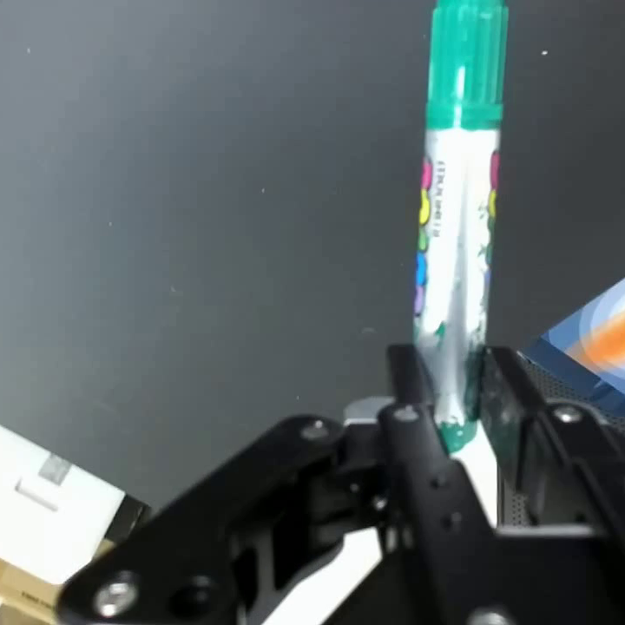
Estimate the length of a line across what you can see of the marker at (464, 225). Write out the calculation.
Physical size ~ 1.8 cm
Edge pixels: (419, 222), (493, 227)
Size in the image = sqrt((493 - 419)**2 + (227 - 222)**2) = 74 px
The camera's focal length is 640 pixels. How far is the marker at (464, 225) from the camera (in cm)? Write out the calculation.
Distance = focal length * physical size / size in the image = 640 * 1.8 / 74 = 15.6 cm
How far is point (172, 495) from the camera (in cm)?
61.8
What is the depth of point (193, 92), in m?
0.343
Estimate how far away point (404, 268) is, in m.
0.391
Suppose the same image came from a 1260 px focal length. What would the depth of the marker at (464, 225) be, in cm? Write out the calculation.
Distance = focal length * physical size / size in the image = 1260 * 1.8 / 74 = 30.6 cm
